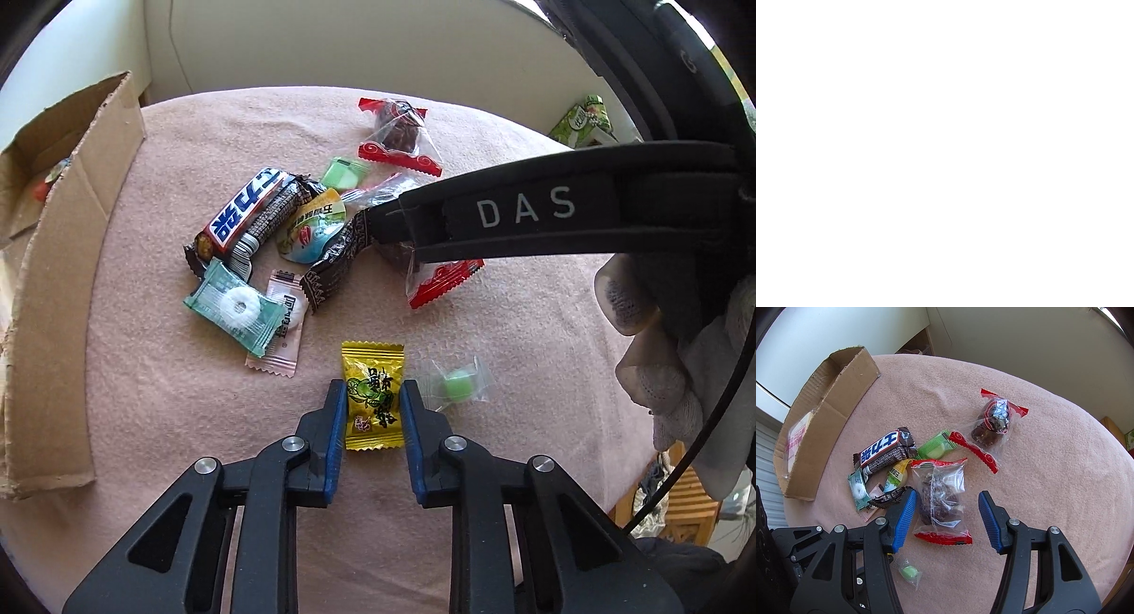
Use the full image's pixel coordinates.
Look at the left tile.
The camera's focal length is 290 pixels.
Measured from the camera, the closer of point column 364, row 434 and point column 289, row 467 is point column 289, row 467.
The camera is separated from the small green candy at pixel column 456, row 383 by 136mm.
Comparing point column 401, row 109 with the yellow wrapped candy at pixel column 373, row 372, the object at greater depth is point column 401, row 109.
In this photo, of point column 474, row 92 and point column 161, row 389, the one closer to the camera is point column 161, row 389.
